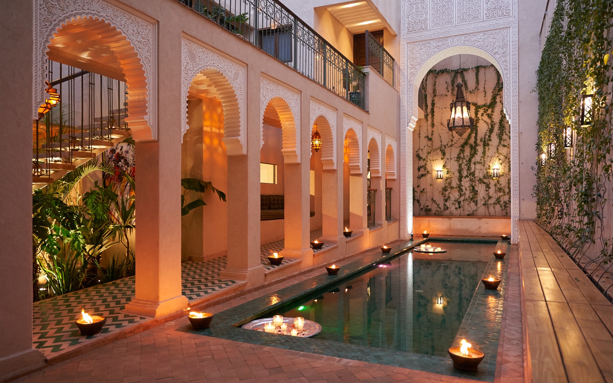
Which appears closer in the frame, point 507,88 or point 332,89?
point 332,89

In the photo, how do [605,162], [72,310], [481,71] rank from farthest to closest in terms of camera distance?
1. [481,71]
2. [72,310]
3. [605,162]

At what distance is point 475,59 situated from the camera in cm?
1712

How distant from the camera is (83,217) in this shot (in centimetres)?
641

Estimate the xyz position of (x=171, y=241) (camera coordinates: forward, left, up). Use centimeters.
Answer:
(528, 155, -57)

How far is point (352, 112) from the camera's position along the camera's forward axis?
11.2 meters

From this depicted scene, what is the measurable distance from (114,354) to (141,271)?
4.14ft

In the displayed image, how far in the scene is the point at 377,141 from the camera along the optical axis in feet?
43.5

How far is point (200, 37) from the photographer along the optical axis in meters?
5.77

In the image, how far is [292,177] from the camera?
8531 mm

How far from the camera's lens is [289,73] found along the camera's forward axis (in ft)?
26.5

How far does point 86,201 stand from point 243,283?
8.57 ft

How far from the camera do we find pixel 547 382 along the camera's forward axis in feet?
6.63

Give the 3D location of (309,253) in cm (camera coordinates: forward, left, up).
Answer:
(891, -6, -121)

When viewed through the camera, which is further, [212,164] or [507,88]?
[507,88]

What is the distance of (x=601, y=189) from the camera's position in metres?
4.98

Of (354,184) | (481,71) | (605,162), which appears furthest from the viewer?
(481,71)

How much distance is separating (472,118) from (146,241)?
47.9 feet

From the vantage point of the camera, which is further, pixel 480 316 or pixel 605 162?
pixel 480 316

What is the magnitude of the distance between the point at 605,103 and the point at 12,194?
5.38 m

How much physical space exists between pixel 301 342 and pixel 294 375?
887 mm

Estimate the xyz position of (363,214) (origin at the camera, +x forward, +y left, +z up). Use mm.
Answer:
(12320, -1534, -621)

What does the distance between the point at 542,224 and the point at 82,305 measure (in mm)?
9817
